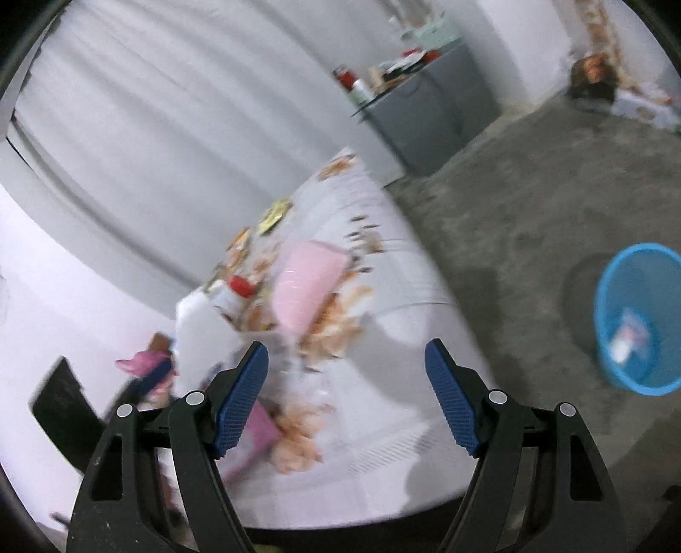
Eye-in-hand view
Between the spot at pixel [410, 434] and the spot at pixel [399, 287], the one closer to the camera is the spot at pixel [410, 434].
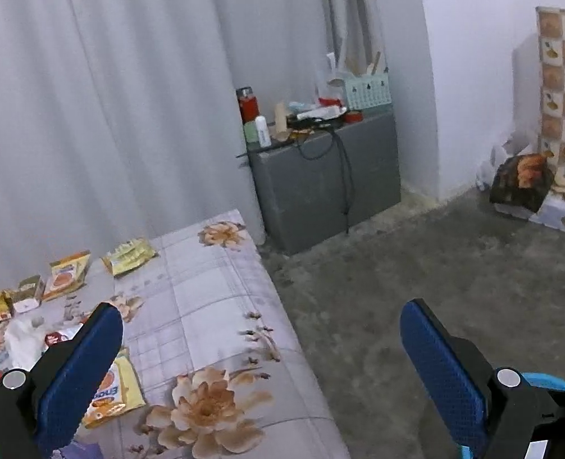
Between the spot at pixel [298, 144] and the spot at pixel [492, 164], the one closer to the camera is the spot at pixel [298, 144].
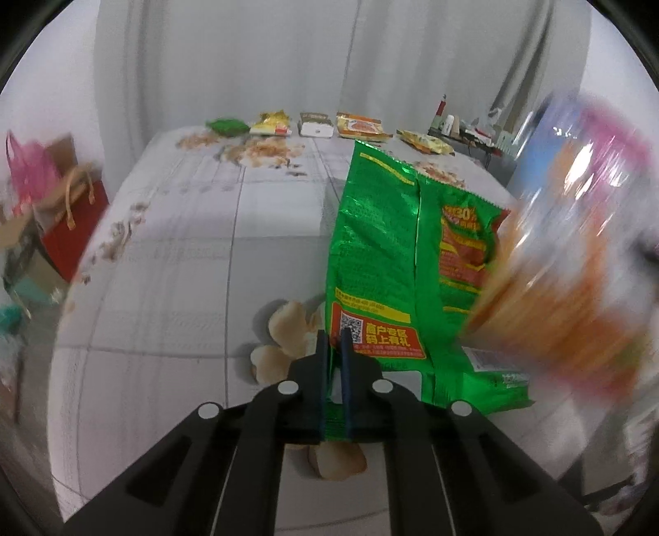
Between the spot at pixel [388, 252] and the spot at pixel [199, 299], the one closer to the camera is the spot at pixel [199, 299].
